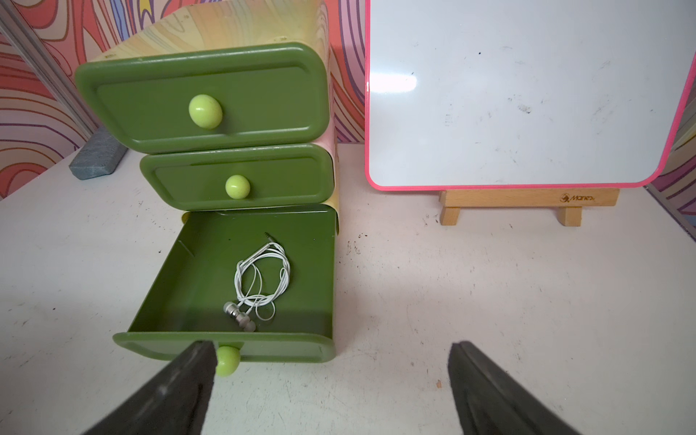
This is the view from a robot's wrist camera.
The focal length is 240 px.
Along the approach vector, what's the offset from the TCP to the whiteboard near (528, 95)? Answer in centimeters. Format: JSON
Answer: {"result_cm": 25.1}
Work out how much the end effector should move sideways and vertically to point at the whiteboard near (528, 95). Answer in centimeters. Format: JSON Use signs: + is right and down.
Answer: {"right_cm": 22.2, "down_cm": -8.0}
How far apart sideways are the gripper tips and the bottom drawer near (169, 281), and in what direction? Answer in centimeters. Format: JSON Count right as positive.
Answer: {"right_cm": -19.9}
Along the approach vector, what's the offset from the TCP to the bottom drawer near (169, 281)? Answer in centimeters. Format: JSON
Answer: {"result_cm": 16.2}
